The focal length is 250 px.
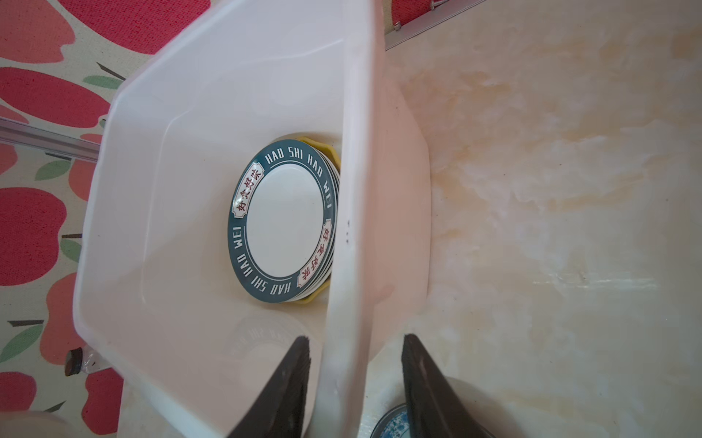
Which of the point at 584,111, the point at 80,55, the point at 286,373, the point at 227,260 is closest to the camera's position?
the point at 286,373

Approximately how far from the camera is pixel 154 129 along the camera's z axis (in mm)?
267

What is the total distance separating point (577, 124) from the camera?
0.658 feet

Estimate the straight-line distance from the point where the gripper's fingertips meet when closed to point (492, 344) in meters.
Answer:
0.173

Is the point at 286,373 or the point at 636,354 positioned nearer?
the point at 286,373

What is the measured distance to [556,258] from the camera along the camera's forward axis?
0.639ft

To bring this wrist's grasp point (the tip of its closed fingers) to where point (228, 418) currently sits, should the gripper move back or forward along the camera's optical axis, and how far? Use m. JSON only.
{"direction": "forward", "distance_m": 0.048}

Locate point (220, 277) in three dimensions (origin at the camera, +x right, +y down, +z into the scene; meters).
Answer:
(-0.161, 0.074, 0.302)

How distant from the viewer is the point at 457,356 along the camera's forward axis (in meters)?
0.220

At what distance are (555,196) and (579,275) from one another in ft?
0.195

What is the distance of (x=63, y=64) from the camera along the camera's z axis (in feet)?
1.241

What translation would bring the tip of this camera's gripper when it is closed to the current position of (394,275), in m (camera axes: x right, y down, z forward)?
(0.026, -0.015, 0.057)

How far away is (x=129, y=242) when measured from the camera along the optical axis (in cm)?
25.3

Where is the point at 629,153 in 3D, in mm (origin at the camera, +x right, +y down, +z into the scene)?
(206, -41, 182)

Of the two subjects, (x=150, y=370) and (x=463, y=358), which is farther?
(x=463, y=358)

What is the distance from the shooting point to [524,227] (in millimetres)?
209

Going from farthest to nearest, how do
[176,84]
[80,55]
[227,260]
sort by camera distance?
1. [80,55]
2. [227,260]
3. [176,84]

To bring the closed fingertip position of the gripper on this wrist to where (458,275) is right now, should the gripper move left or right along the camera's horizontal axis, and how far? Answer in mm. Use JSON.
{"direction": "right", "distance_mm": 99}

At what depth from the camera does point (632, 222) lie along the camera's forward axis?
0.176 metres

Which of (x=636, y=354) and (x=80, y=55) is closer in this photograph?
(x=636, y=354)

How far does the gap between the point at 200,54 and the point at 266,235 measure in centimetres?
17.2

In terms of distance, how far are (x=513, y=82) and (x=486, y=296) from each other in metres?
0.185

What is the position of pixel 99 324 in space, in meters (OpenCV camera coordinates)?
(-0.220, 0.091, 0.215)

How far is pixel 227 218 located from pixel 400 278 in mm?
256

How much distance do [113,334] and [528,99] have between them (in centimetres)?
40.8

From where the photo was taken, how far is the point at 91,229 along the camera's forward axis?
23.4 cm

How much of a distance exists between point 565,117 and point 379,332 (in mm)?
224
